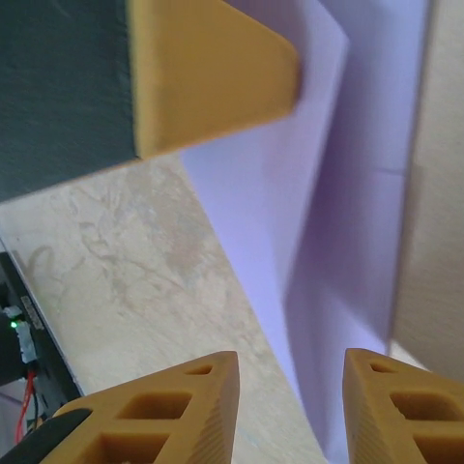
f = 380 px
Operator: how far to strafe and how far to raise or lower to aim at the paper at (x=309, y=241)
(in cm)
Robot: right by 0.5 cm, up by 1.7 cm
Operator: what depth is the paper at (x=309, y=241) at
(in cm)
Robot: 11.7 cm
